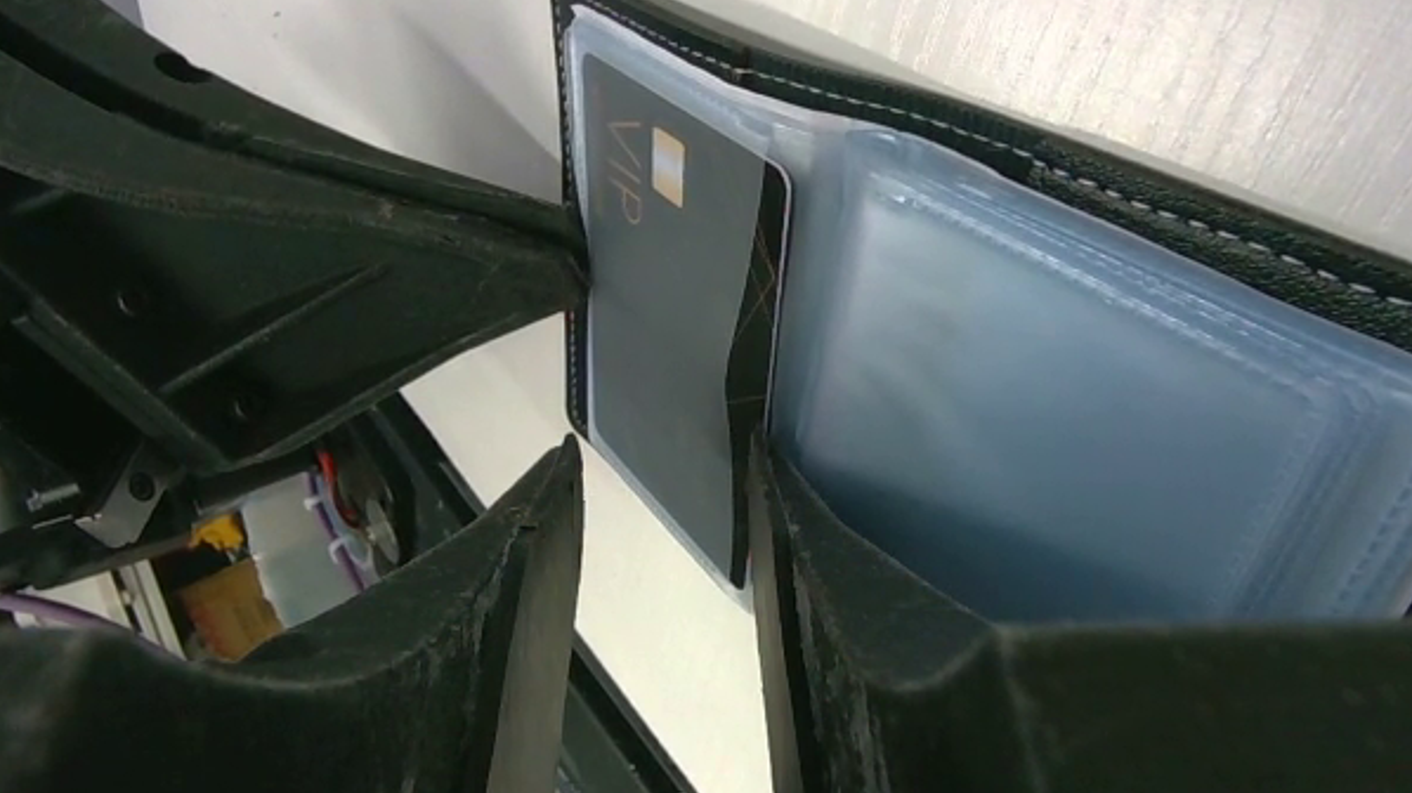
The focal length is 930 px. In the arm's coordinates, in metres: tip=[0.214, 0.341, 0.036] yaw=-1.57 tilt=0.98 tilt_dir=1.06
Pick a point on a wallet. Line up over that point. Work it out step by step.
Wallet: at (1092, 385)
Going straight down, the gripper lands at: (728, 440)
Offset right in the image: about 0.061 m
Offset up in the image: about 0.037 m
Image right, in the arm's axes = (cos(yaw), sin(yaw)) = (cos(-1.57), sin(-1.57)) = (0.001, -1.000)
Image up, in the arm's axes = (-sin(yaw), cos(yaw)) = (1.000, 0.001)
Move = offset right * image right + offset up * image up = 0.061 * (0.001, -1.000) + 0.037 * (1.000, 0.001) = (0.037, -0.061) m
New position = tip + move = (0.214, 0.341) + (0.037, -0.061) = (0.251, 0.280) m
Distance to move = sqrt(0.037^2 + (-0.061)^2) = 0.071 m
Lined up already (within 0.02 m)? 0.071 >= 0.02, so no
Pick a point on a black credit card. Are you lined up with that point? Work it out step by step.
Black credit card: at (688, 211)
Going straight down, the gripper lands at: (728, 440)
Offset right in the image: about -0.008 m
Offset up in the image: about 0.039 m
Image right, in the arm's axes = (cos(yaw), sin(yaw)) = (cos(-1.57), sin(-1.57)) = (0.001, -1.000)
Image up, in the arm's axes = (-sin(yaw), cos(yaw)) = (1.000, 0.001)
Move = offset right * image right + offset up * image up = -0.008 * (0.001, -1.000) + 0.039 * (1.000, 0.001) = (0.039, 0.008) m
New position = tip + move = (0.214, 0.341) + (0.039, 0.008) = (0.253, 0.349) m
Distance to move = sqrt(0.039^2 + 0.008^2) = 0.040 m
Lined up (within 0.02 m)? 0.040 >= 0.02, so no
